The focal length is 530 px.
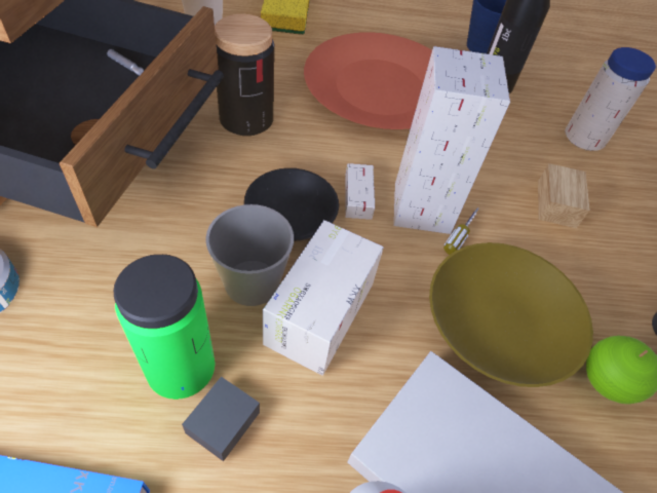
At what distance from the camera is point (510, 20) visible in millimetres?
745

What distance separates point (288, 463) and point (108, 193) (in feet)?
0.969

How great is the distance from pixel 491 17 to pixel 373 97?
235mm

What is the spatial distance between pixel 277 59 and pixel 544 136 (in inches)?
16.86

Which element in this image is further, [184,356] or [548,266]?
[548,266]

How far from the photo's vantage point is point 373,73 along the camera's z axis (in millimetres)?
833

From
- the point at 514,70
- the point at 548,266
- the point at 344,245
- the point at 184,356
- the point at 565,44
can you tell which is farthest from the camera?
the point at 565,44

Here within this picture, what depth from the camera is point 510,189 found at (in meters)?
0.711

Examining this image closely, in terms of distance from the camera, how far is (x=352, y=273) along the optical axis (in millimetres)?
515

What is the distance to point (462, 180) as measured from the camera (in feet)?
1.898

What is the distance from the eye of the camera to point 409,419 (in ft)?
1.573

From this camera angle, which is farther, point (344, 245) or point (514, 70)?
point (514, 70)

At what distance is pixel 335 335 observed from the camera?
0.481 meters

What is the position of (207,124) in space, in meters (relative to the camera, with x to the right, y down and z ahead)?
(-0.168, -0.169, 0.731)

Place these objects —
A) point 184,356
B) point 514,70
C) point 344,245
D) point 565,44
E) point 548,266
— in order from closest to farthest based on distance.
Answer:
point 184,356
point 344,245
point 548,266
point 514,70
point 565,44

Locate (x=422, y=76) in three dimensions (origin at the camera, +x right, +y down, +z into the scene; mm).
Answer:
(149, -270, 837)

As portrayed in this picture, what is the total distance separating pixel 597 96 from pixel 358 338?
47.3 cm

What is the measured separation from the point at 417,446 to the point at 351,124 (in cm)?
46.1

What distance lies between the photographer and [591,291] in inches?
24.46

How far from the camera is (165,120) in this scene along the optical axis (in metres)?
0.548

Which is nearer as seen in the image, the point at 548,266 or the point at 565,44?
the point at 548,266

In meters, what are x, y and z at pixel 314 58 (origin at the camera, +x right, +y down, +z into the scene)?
(-0.022, -0.293, 0.818)

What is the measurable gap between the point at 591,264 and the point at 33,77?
0.693 m
